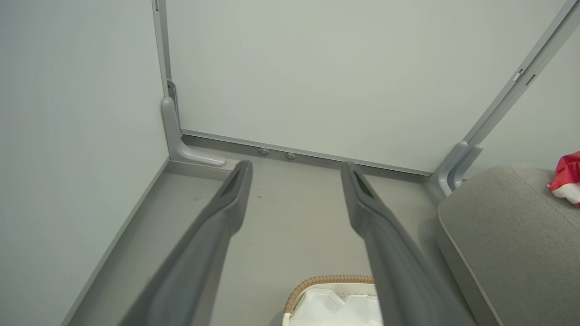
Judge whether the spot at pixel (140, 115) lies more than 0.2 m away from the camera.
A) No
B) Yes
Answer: B
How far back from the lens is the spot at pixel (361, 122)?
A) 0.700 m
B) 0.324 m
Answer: A
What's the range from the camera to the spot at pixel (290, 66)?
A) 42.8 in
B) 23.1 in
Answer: B
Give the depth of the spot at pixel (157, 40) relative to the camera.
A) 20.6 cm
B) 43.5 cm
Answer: B
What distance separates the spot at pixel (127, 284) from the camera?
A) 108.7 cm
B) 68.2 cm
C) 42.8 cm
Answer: C
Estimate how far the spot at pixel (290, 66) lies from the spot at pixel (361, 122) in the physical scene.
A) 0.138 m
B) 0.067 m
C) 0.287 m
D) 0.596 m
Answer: C
